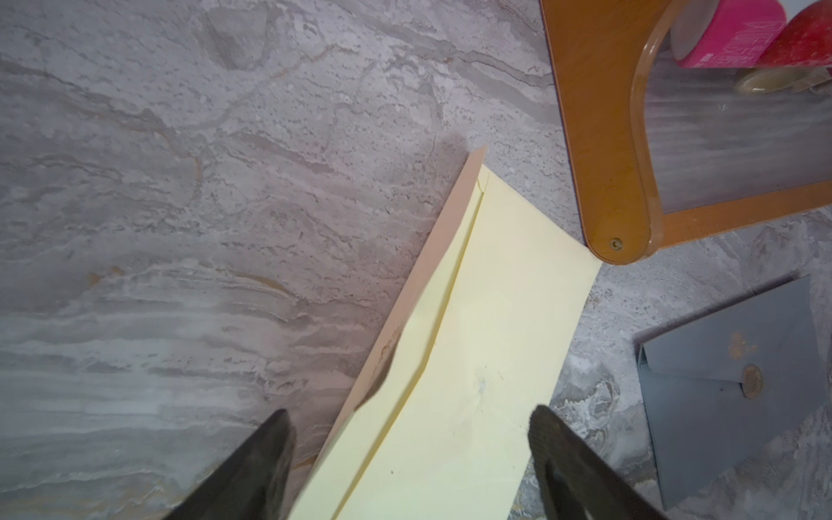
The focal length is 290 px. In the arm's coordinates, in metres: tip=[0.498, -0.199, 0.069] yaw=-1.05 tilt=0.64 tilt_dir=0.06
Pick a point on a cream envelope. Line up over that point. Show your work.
Cream envelope: pixel (426, 450)
Going straight down, the gripper lands at: (381, 378)
Error right in the image ≈ 0.024 m
Error up in the image ≈ -0.036 m
Image right, in the arm's axes = (cos(yaw), sin(yaw)) = (cos(-1.05), sin(-1.05)) = (0.498, -0.867)
Image up, in the arm's axes = (-sin(yaw), cos(yaw)) = (0.867, 0.498)
Move = error right × image right + error up × image up = 0.024 × (0.498, -0.867) + (-0.036) × (0.867, 0.498) = (-0.019, -0.039) m
Goal = tip + move = (0.498, -0.199) + (-0.019, -0.039) = (0.479, -0.238) m
Length of the move = √((-0.019)² + (-0.039)²) = 0.043 m
Lined up already (within 0.02 m)? 0.043 ≥ 0.02, so no
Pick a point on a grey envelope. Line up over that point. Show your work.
Grey envelope: pixel (712, 427)
Going straight down, the gripper lands at: (381, 378)
Error right in the image ≈ 0.250 m
Error up in the image ≈ -0.057 m
Image right, in the arm's axes = (cos(yaw), sin(yaw)) = (cos(-1.05), sin(-1.05)) = (0.498, -0.867)
Image up, in the arm's axes = (-sin(yaw), cos(yaw)) = (0.867, 0.498)
Move = error right × image right + error up × image up = 0.250 × (0.498, -0.867) + (-0.057) × (0.867, 0.498) = (0.075, -0.245) m
Goal = tip + move = (0.498, -0.199) + (0.075, -0.245) = (0.573, -0.444) m
Length of the move = √(0.075² + (-0.245)²) = 0.256 m
Lined up already (within 0.02 m)? 0.256 ≥ 0.02, so no
